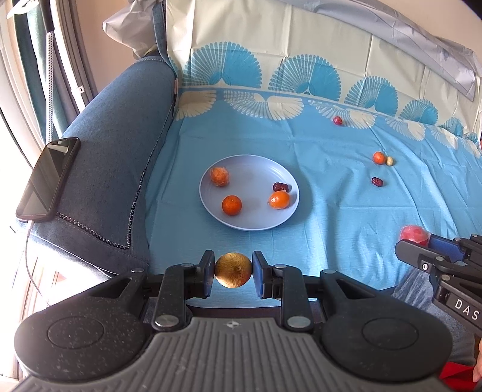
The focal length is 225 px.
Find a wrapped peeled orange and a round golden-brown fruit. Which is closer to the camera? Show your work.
Wrapped peeled orange: at (219, 175), depth ≈ 44.9 cm
Round golden-brown fruit: at (233, 273), depth ≈ 13.1 cm
Comparison: 13.1 < 44.9
Closer to the camera: round golden-brown fruit
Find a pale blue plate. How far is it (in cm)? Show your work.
Position in the image: (256, 169)
Endpoints: (199, 192), (299, 192)
Apparent span = 299 − 199 = 100 px
Real span ≈ 20.1 cm
Depth = focal length × real span / apparent span = 225 × 20.1 / 100 = 45.2 cm
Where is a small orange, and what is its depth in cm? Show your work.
Position in the image: (231, 205)
Endpoints: (221, 205), (242, 205)
Apparent span = 242 − 221 = 21 px
Real span ≈ 3.7 cm
Depth = focal length × real span / apparent span = 225 × 3.7 / 21 = 39.6 cm
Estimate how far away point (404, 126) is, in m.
0.687
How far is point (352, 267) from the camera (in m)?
0.362
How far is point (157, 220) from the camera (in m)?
0.396
